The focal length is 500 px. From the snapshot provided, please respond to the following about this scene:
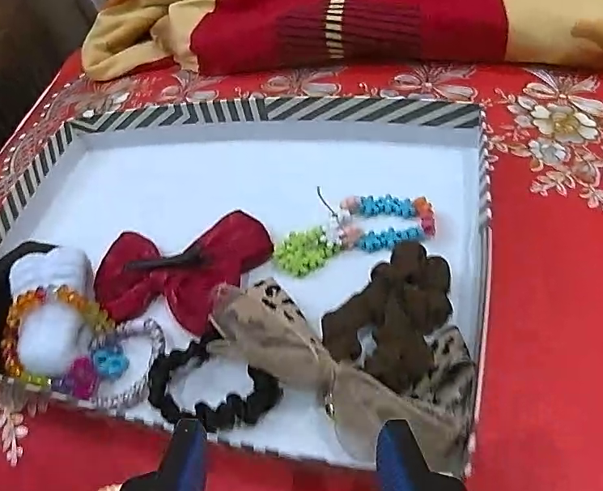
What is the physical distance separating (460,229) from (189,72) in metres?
0.316

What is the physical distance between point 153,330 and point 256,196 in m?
0.113

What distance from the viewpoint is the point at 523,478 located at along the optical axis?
18.3 cm

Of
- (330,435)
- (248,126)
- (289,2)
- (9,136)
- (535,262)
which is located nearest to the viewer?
(330,435)

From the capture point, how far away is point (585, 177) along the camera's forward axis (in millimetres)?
285

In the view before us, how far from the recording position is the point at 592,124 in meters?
0.316

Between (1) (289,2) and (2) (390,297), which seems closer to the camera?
(2) (390,297)

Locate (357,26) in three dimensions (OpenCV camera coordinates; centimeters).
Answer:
(4.5, -17.7, 37.3)

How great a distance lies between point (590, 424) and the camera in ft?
0.626

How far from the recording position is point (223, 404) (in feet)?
0.711

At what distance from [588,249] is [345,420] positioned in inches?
6.75

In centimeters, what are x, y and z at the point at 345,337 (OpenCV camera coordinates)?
(1.9, 4.0, 21.7)

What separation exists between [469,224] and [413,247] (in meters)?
0.054

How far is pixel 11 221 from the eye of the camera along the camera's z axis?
334 millimetres

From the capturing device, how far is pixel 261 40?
403mm

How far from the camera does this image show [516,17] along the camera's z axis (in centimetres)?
34.3

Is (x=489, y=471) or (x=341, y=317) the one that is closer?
(x=489, y=471)

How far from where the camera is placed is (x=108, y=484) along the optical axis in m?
0.215

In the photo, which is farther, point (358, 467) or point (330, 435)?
point (330, 435)

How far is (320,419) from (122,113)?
0.925 feet

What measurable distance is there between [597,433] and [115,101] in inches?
18.84

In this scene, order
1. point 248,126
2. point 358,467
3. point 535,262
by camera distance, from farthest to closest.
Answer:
point 248,126
point 535,262
point 358,467

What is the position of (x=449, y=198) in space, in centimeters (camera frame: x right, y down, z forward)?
(8.8, -3.0, 29.0)
